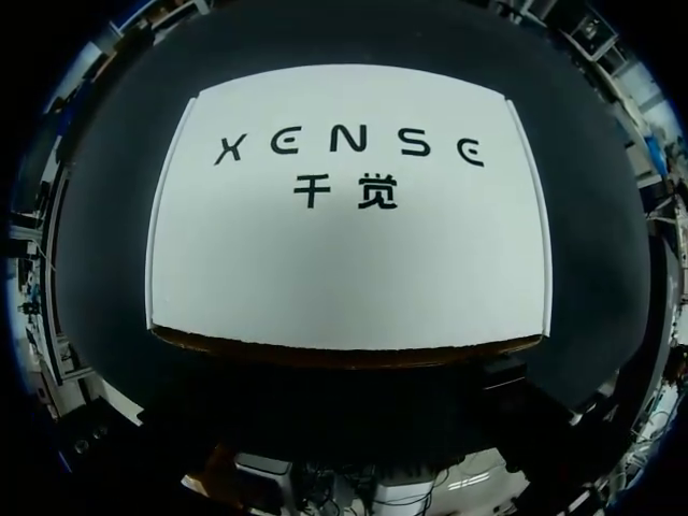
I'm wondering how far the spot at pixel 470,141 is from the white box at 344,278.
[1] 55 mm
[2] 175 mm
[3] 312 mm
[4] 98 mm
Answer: 4
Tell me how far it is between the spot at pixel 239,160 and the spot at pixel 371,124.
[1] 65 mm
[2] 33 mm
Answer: 1
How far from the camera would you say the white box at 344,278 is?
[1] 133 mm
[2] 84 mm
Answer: 2
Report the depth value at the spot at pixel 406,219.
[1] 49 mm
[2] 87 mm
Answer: 2
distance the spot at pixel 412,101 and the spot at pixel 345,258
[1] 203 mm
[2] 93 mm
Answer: 2
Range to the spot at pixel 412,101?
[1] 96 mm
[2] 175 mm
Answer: 1
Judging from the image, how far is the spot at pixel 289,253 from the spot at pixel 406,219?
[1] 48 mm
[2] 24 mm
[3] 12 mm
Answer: 1
